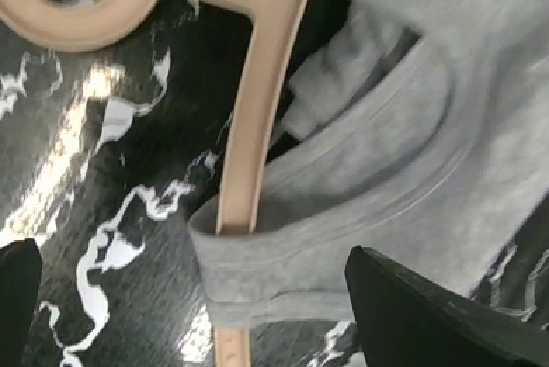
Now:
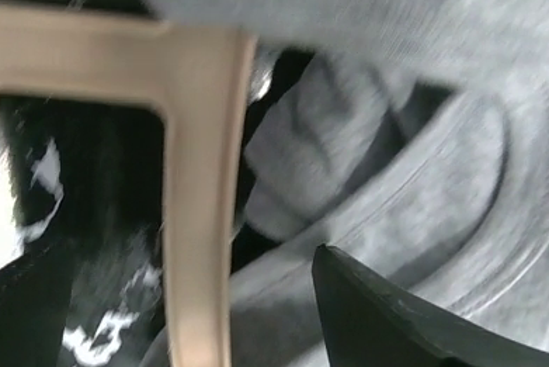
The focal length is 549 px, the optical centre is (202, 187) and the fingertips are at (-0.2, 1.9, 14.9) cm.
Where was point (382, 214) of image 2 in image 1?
[369, 128]
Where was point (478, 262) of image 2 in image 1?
[427, 163]
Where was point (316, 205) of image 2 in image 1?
[329, 115]
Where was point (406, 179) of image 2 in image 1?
[386, 100]
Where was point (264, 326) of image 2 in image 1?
[281, 208]
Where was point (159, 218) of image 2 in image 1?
[230, 106]
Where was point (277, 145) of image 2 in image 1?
[310, 74]
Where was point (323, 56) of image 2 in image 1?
[348, 23]
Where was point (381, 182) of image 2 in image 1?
[369, 97]
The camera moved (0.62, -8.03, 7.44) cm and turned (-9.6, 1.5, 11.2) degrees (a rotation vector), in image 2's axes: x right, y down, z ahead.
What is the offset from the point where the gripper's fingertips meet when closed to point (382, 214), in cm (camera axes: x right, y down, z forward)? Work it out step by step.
Same point in image 1: (369, 128)
Lens distortion: small
Corrected for the turn = (369, 128) rotated by (9.6, -1.5, -11.2) degrees = (335, 2)
Disparity in y = 2 - 214 = -212 px
Pixels from centre = 2 - 187 = -185 px
Depth = (focal length · move down - pixels from centre · move ahead) / disparity = (549 · (-8.03) - (-185) · 7.44) / (-212) = (-4408.47 - (-1376.4)) / (-212) = -3032.07 / (-212) = 14.3 cm
Right of the camera = (x - centre x) · depth / focal length = (382 - 202) · 14.3 / 549 = 4.7 cm
Down from the camera = (y - centre y) · depth / focal length = (214 - 187) · 14.3 / 549 = 0.7 cm
Offset = (right, down, depth) - fingertips = (4.7, 0.7, 14.3) - (-0.2, 1.9, 14.9) = (4.9, -1.2, -0.6) cm
Would closing now pinch that exact spot? maybe
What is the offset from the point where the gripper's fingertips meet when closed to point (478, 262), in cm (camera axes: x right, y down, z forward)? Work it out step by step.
Same point in image 1: (427, 163)
Lens distortion: small
Corrected for the turn = (427, 163) rotated by (9.6, -1.5, -11.2) degrees = (398, 27)
Disparity in y = 27 - 262 = -235 px
Pixels from centre = 27 - 187 = -160 px
Depth = (focal length · move down - pixels from centre · move ahead) / disparity = (549 · (-8.03) - (-160) · 7.44) / (-235) = (-4408.47 - (-1190.4)) / (-235) = -3218.07 / (-235) = 13.7 cm
Right of the camera = (x - centre x) · depth / focal length = (478 - 202) · 13.7 / 549 = 6.9 cm
Down from the camera = (y - centre y) · depth / focal length = (262 - 187) · 13.7 / 549 = 1.9 cm
Offset = (right, down, depth) - fingertips = (6.9, 1.9, 13.7) - (-0.2, 1.9, 14.9) = (7.1, 0.0, -1.2) cm
Would closing now pinch that exact spot? no
